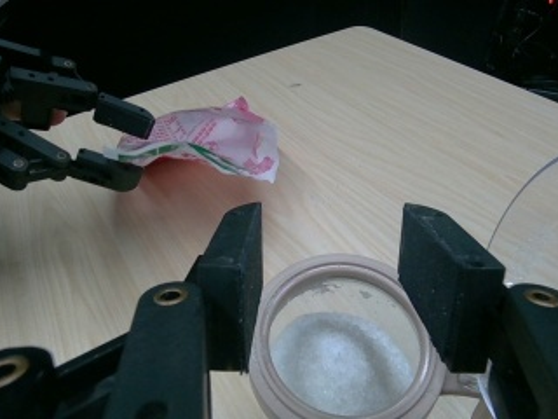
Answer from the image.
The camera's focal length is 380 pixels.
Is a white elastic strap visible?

no

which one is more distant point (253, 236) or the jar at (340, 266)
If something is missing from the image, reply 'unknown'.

the jar at (340, 266)

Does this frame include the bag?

yes

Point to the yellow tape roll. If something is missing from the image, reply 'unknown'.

unknown

